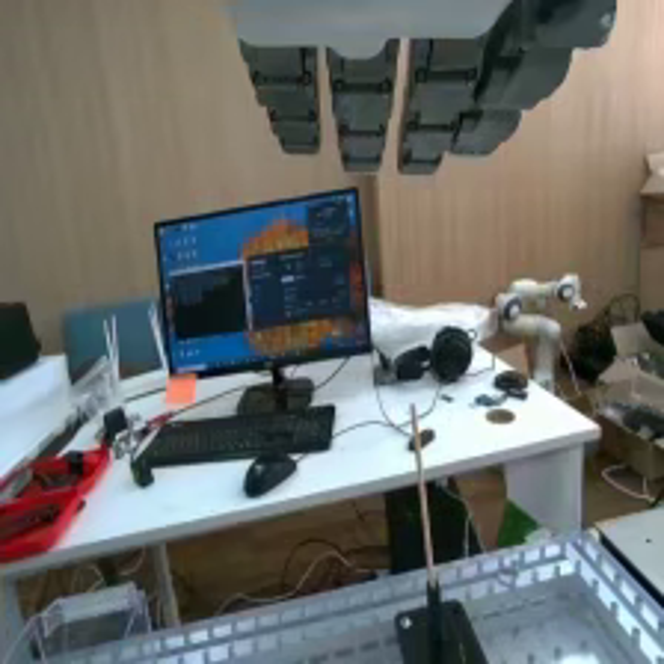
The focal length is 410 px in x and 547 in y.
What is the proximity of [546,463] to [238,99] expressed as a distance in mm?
2366

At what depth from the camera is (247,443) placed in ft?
2.860

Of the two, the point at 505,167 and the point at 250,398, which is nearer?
the point at 250,398

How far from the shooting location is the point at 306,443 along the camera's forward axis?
84.1 centimetres

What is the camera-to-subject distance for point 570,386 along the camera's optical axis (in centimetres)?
274.2

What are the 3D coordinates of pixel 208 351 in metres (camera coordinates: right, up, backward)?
(-0.329, -0.041, -1.050)

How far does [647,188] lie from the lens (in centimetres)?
272.2

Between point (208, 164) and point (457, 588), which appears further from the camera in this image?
point (208, 164)

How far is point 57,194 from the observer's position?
2507mm

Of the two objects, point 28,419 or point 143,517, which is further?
point 28,419

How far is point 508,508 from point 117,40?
108.17 inches

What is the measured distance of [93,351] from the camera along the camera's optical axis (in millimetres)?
2410

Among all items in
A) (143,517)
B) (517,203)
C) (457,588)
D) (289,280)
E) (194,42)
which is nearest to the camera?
(457,588)

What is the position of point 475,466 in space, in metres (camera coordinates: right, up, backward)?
(0.257, -0.190, -0.747)

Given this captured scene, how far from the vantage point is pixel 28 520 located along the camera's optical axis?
2.411 feet

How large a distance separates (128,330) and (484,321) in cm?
201.7

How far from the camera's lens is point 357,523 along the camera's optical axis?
1844 millimetres

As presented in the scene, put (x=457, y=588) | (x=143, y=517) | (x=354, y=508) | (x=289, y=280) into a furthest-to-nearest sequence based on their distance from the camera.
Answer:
(x=354, y=508) > (x=289, y=280) > (x=143, y=517) > (x=457, y=588)

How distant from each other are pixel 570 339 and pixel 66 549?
3072 millimetres

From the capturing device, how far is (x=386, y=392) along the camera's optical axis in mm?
1036

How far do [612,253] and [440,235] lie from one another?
130.8 cm

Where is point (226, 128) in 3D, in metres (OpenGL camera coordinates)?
(-0.682, 0.945, -2.518)

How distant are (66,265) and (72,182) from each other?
40.3 centimetres
